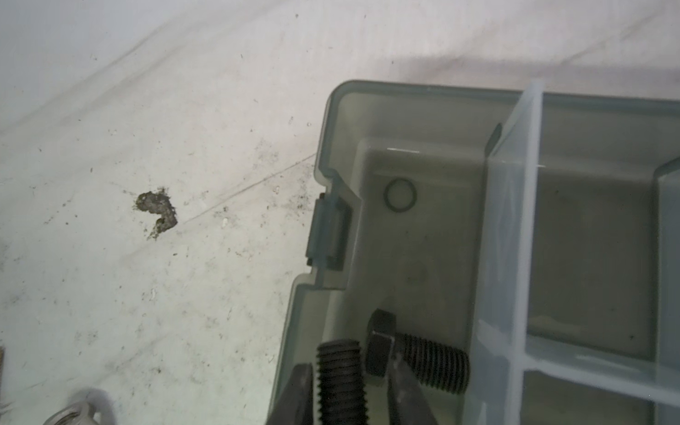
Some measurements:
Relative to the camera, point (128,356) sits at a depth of 17.0 cm.
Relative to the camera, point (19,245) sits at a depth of 20.3 cm.
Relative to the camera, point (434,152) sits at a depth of 14.3 cm.
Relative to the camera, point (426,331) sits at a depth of 13.3 cm.
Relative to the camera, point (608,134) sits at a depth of 10.4 cm.
